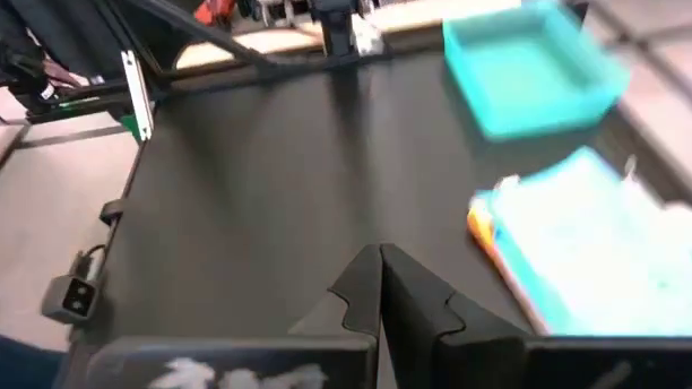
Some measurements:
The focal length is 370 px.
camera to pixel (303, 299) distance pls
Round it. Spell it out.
Seventeen inches.
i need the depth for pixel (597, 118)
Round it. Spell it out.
Twenty inches.
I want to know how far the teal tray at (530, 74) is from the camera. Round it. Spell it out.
Twenty-four inches.
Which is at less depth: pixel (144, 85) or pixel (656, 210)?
Pixel (656, 210).
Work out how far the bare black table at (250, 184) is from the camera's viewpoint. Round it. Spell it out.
Twenty-one inches.
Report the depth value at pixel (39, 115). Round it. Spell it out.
Twenty-eight inches.
